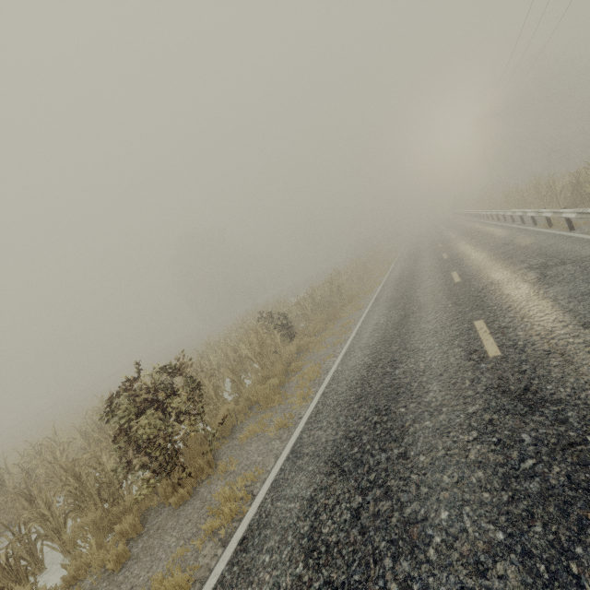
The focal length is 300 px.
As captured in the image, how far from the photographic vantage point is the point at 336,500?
11.8ft

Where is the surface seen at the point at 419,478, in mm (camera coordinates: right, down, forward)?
(1392, 2049, 3287)

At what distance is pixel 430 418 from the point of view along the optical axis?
4145 mm

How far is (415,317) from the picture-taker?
858 centimetres

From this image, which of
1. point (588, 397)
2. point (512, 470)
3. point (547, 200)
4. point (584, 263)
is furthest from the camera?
point (547, 200)

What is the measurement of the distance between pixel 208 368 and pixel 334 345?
17.7 feet

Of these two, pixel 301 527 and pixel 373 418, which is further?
pixel 373 418

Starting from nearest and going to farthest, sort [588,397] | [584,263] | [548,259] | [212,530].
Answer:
[588,397] < [212,530] < [584,263] < [548,259]

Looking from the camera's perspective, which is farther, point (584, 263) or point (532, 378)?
point (584, 263)

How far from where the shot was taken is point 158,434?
570cm

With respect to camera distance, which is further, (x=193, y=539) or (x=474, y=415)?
(x=193, y=539)

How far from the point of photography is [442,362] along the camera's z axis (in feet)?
17.8

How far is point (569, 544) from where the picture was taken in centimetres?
216

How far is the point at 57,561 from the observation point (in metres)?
6.23

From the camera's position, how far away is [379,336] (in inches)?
336

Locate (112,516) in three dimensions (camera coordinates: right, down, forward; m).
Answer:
(-3.81, 4.62, 6.14)

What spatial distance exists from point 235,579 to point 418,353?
4.84 meters

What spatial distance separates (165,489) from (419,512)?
495 cm

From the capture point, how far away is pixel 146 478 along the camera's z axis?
17.9 feet

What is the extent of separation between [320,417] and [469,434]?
9.30ft

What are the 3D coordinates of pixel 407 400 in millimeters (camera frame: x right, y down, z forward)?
(1845, 1725, 4820)
